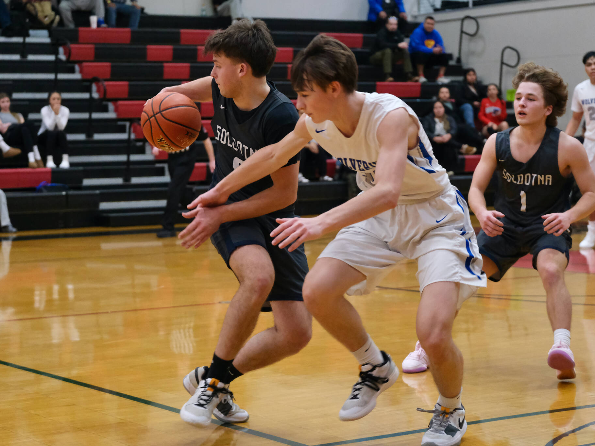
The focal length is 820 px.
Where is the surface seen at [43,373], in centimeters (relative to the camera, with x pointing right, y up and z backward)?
(-118, -70, -381)

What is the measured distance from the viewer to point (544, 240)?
3898mm

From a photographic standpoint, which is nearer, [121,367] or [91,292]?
[121,367]

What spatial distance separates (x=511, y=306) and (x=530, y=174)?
5.39 feet

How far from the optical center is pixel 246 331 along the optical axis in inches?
119

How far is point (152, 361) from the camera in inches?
159

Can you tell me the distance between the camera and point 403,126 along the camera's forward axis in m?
2.69

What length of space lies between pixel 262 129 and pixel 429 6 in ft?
48.9

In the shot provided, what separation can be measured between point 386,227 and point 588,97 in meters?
5.43

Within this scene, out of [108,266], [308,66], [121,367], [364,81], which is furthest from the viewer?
[364,81]

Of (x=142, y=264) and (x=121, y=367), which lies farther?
(x=142, y=264)

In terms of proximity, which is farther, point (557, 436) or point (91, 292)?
point (91, 292)

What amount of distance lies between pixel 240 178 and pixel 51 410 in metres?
1.20

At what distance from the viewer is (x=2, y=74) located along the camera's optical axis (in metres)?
12.1

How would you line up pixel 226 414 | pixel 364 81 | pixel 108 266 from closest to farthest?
pixel 226 414
pixel 108 266
pixel 364 81

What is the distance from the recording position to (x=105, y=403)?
11.0ft

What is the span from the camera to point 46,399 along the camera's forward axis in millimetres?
3399

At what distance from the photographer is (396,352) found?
13.7 ft

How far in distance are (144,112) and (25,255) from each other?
4.96m

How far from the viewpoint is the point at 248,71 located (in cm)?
314

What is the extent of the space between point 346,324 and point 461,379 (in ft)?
1.46

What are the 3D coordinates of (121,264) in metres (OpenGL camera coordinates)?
(-1.61, -0.38, -7.46)

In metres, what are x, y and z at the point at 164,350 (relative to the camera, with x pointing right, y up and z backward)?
(-0.70, -0.66, -4.27)
